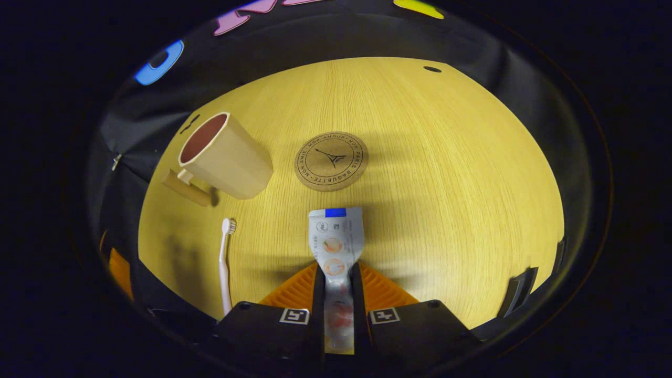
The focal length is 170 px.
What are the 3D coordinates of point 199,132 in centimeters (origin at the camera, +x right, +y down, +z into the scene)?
(-16.4, -8.3, 13.9)

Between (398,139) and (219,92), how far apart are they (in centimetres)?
73.7

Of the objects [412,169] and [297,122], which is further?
[297,122]

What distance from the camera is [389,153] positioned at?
7.99 inches

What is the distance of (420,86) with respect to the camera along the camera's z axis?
262mm

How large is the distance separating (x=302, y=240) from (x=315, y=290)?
0.277 ft

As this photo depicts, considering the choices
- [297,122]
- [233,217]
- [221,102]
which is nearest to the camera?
[233,217]

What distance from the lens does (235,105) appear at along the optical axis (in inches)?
14.54

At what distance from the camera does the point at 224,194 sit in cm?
22.6

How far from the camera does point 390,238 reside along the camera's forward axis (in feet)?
0.53

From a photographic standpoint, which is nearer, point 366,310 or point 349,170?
point 366,310

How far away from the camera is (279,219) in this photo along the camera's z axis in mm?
192

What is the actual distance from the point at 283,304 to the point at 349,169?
0.17m

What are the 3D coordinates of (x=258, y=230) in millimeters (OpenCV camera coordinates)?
(-97, 52, 190)

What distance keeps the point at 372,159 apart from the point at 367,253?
0.12 metres

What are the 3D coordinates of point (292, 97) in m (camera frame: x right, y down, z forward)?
(-0.099, -0.243, 0.311)

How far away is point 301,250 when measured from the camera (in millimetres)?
171

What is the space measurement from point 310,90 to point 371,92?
0.14 m

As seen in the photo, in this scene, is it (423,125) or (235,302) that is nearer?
(235,302)

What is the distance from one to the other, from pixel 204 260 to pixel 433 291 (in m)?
0.32

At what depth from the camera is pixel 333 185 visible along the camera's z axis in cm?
19.7

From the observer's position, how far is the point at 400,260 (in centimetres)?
14.8

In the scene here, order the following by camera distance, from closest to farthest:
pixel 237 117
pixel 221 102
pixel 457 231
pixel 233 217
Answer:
pixel 457 231 → pixel 233 217 → pixel 237 117 → pixel 221 102
